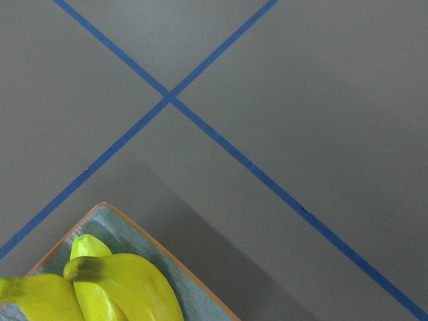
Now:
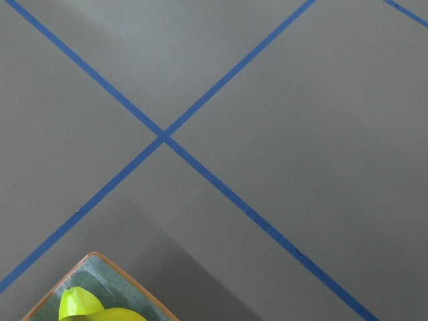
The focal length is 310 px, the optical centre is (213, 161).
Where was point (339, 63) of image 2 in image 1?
[348, 23]
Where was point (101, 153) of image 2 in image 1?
[108, 113]
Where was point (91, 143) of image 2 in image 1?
[97, 104]
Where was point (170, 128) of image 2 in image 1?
[176, 88]
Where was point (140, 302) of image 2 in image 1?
[148, 251]
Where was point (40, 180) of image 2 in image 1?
[48, 140]
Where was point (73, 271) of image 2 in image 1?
[83, 221]
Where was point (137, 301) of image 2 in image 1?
[145, 250]
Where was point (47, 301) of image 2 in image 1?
[58, 249]
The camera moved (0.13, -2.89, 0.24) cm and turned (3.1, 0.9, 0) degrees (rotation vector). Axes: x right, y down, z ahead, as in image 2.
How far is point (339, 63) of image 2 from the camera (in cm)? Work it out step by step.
Same point in image 1: (348, 23)
Lens distortion: small
Corrected for the turn = (348, 23) rotated by (-3.1, -0.9, 0) degrees = (339, 43)
Parallax in y = 43 - 63 = -20 px
Pixels from centre = 43 - 161 = -118 px
Depth = (focal length * move down - pixels from centre * move ahead) / parallax = (310 * (-2.89) - (-118) * 0.24) / (-20) = (-895.9 - (-28.32)) / (-20) = -867.58 / (-20) = 43.4 cm
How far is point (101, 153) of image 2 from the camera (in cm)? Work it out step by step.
Same point in image 1: (108, 113)
Lens distortion: small
Corrected for the turn = (108, 113) rotated by (-3.1, -0.9, 0) degrees = (103, 130)
Parallax in y = 130 - 153 = -23 px
Pixels from centre = 130 - 161 = -31 px
Depth = (focal length * move down - pixels from centre * move ahead) / parallax = (310 * (-2.89) - (-31) * 0.24) / (-23) = (-895.9 - (-7.44)) / (-23) = -888.46 / (-23) = 38.6 cm
